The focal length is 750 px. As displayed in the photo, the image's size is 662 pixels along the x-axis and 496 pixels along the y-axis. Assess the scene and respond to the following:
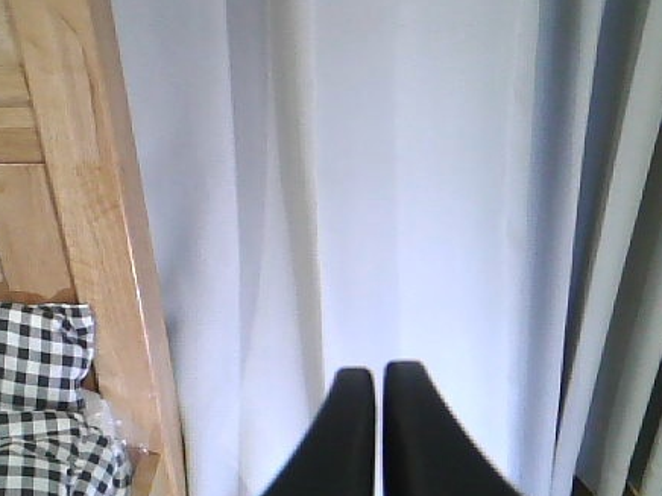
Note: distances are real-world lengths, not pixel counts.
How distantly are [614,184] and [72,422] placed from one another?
25.58 inches

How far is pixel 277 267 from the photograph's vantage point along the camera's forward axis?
0.843m

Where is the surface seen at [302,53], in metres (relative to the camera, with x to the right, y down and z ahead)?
(-0.025, -0.178, 0.686)

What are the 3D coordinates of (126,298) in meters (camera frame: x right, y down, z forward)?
(-0.198, 0.049, 0.748)

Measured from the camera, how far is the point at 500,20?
716mm

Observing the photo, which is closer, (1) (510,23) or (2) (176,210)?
(1) (510,23)

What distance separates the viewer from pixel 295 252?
0.809m

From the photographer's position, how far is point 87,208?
70.0cm

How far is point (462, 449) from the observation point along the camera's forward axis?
9.0 centimetres

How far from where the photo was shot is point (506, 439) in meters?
0.919

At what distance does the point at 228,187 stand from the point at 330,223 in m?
0.136

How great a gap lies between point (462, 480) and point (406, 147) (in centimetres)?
71.4

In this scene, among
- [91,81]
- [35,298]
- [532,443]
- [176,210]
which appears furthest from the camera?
[532,443]

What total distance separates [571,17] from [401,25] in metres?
0.203

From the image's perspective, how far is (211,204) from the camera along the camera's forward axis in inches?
32.93

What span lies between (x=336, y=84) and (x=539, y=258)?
1.279ft

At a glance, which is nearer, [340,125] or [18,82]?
[18,82]

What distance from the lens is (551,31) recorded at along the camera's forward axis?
80.9 centimetres

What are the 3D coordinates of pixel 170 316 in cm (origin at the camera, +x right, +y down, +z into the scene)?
(-18.0, 7.7, 86.5)

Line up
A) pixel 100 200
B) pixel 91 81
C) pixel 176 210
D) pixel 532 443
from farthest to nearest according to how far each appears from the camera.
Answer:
pixel 532 443
pixel 176 210
pixel 100 200
pixel 91 81

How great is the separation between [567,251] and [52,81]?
24.30 inches

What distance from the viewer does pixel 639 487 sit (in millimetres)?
1175
